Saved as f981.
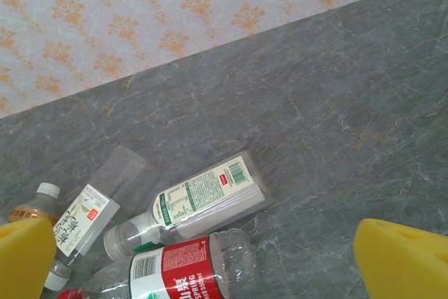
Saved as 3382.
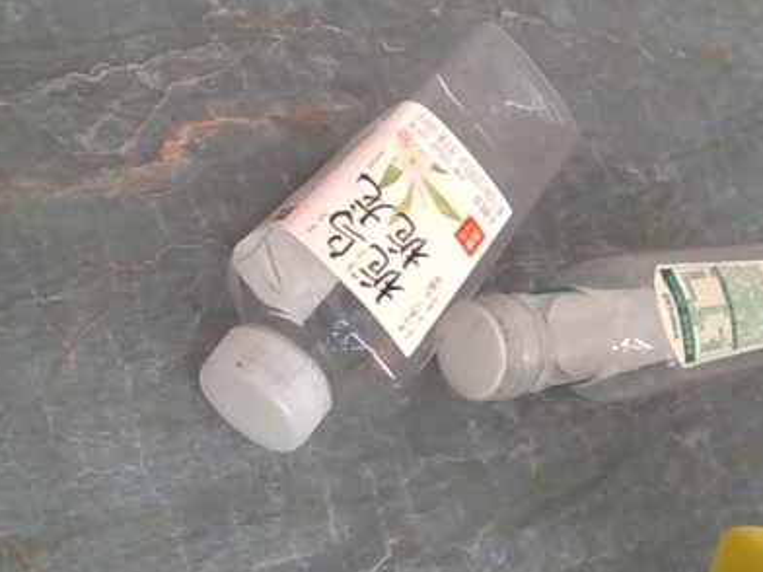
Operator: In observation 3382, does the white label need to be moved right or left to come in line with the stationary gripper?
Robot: left
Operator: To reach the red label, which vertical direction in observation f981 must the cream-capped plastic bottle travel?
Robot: down
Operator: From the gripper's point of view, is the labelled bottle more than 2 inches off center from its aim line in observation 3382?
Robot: No.
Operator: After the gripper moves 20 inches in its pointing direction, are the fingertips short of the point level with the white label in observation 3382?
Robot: No.
